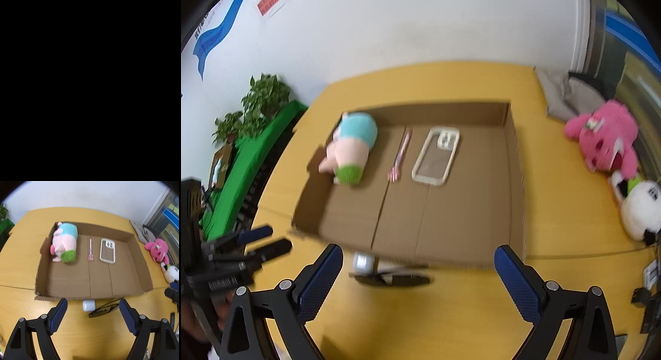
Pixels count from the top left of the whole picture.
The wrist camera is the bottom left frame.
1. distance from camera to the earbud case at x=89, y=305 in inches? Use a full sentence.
The camera sees the earbud case at x=89, y=305 at a depth of 10.8 inches.
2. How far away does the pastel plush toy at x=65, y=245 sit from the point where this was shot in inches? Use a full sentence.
The distance between the lens and the pastel plush toy at x=65, y=245 is 10.9 inches.
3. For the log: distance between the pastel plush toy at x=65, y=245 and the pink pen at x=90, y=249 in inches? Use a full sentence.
distance from the pastel plush toy at x=65, y=245 to the pink pen at x=90, y=249 is roughly 5.9 inches
